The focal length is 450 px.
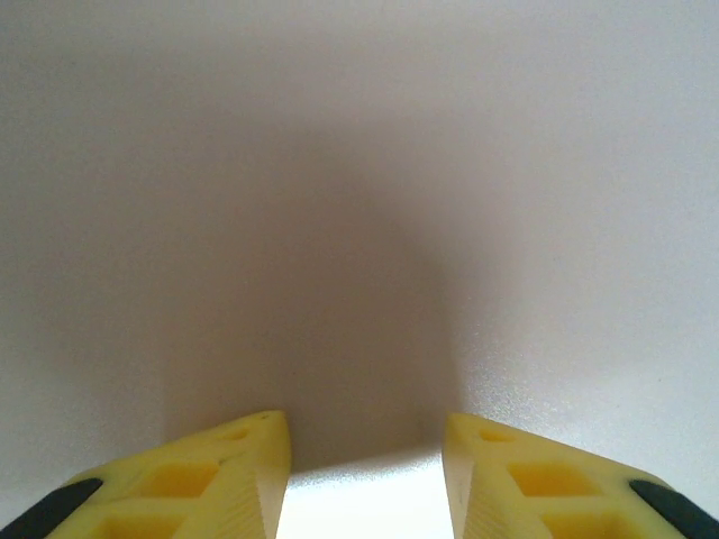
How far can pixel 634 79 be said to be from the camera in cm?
9.4

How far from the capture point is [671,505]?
57 mm

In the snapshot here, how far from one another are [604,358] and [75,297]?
11.2cm

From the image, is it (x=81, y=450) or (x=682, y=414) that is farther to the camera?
(x=682, y=414)

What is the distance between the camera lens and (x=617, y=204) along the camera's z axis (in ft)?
0.318

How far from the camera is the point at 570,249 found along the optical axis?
97mm

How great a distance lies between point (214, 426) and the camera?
88 millimetres

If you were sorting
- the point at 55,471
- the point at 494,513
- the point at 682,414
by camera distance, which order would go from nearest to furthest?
the point at 494,513, the point at 55,471, the point at 682,414

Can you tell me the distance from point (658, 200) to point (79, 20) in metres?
0.120

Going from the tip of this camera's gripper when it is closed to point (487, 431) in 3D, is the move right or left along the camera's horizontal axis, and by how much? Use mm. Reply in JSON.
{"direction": "right", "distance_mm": 22}

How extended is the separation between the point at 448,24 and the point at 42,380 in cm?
10.2

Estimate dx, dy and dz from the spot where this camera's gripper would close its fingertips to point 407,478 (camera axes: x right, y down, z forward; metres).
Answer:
(0.010, 0.011, 0.004)

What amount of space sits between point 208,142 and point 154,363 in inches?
1.70

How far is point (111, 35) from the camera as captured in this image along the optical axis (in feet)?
0.250

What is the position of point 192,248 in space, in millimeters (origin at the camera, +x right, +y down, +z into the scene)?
(-31, -4, 83)

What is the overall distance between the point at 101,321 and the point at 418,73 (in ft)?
0.251

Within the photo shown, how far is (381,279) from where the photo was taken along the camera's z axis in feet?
0.296

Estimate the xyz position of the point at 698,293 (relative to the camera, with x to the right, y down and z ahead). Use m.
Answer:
(0.080, 0.005, 0.103)

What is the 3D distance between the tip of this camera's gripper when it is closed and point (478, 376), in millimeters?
28

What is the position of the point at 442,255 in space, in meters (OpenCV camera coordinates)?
(0.017, -0.003, 0.092)

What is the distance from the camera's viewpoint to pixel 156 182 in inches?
3.18

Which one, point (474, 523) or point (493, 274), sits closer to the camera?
point (474, 523)

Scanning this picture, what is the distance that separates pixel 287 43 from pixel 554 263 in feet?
0.231

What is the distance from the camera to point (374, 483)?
0.096m

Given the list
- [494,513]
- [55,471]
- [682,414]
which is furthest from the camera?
[682,414]

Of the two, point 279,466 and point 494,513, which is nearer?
point 494,513
